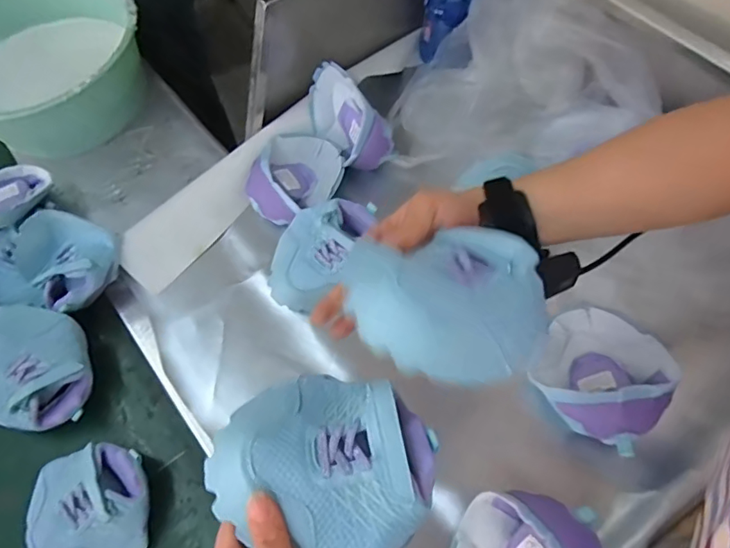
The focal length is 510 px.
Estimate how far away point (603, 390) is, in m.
0.497
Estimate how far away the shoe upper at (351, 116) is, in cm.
68.1
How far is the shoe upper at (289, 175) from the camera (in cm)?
67.4
